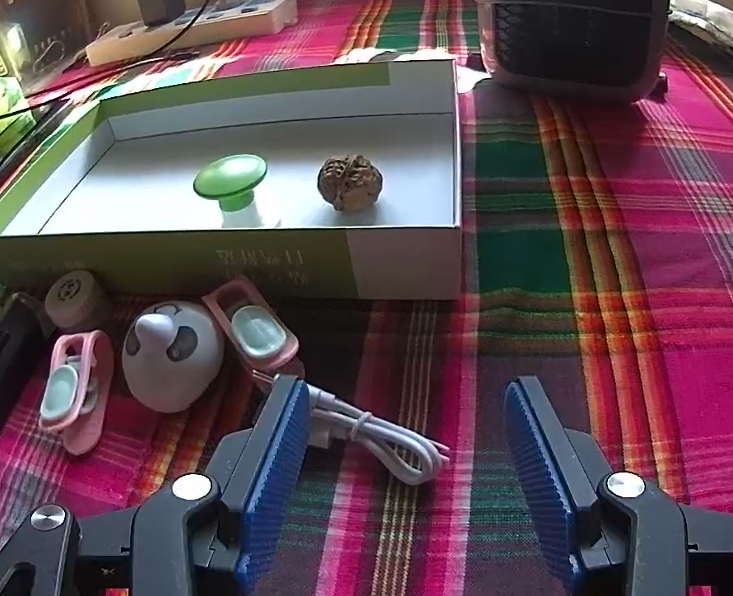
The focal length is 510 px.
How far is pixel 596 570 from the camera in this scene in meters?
0.064

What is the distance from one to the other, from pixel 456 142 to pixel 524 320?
0.324 feet

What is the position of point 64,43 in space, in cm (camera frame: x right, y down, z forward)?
(-43.5, -34.5, 55.5)

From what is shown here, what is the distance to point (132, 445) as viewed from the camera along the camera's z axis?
0.525 ft

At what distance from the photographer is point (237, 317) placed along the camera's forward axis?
163 millimetres

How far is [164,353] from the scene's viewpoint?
16.2 centimetres

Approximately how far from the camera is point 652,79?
247 mm

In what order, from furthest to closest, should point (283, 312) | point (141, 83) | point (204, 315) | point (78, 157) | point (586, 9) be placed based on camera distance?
point (141, 83) > point (78, 157) > point (586, 9) > point (283, 312) > point (204, 315)

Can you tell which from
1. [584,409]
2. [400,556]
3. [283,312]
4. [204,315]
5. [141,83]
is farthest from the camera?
[141,83]

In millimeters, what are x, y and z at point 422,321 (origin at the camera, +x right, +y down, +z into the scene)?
(20, 8, 181)

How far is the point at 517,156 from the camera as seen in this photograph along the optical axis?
246 mm

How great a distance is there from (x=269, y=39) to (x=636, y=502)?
1.564ft

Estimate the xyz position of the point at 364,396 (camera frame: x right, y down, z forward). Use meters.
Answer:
(-0.001, 0.032, 0.164)

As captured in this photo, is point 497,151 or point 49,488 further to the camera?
point 497,151

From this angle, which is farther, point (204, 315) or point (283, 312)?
point (283, 312)

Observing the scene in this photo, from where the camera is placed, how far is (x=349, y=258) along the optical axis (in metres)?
0.173

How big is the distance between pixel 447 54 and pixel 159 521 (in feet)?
1.221

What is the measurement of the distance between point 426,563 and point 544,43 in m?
0.271

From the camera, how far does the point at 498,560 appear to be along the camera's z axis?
12.2cm

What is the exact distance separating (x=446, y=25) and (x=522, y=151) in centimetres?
23.1

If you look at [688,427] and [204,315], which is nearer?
[688,427]

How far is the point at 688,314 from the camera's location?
0.164 meters

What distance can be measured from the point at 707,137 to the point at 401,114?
0.625 feet
